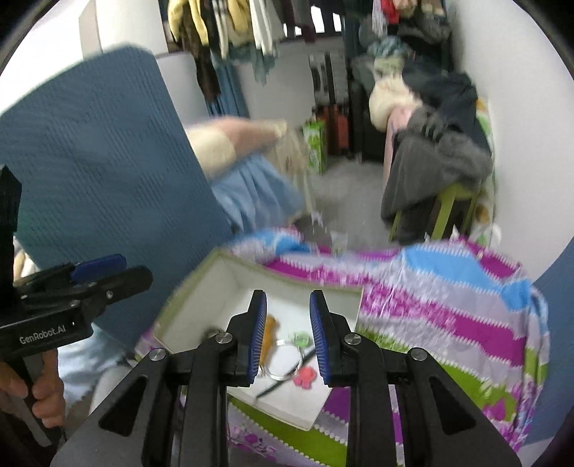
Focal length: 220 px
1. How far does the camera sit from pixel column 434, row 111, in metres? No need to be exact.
approx. 0.59 m
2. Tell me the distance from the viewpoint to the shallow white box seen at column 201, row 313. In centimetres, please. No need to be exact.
approx. 35 cm
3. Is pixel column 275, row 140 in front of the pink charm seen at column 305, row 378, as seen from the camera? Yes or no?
no
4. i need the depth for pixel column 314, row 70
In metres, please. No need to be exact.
approx. 1.20 m
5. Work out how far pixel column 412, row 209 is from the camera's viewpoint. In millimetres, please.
approx. 814 mm
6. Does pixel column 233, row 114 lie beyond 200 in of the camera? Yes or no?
no
